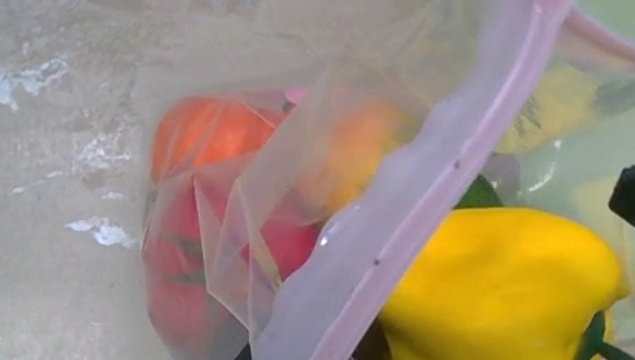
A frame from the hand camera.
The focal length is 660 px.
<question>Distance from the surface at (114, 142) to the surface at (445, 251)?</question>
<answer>27.6 centimetres</answer>
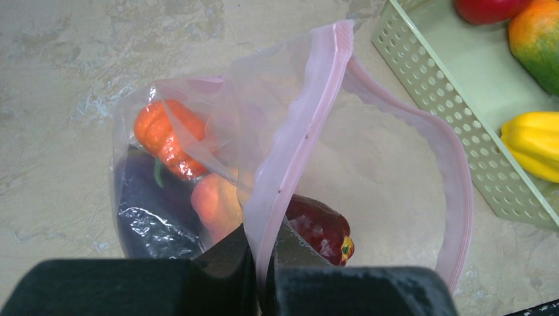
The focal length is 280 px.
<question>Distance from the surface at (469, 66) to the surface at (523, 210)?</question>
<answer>18.0 centimetres</answer>
